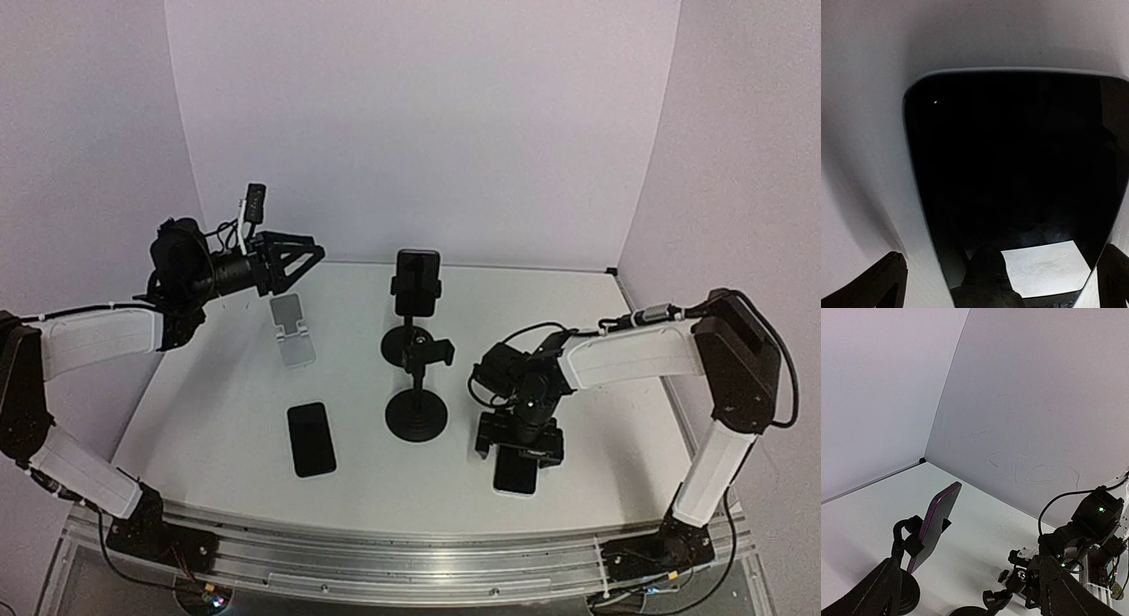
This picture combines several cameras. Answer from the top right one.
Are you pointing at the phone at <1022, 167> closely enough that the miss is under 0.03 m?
No
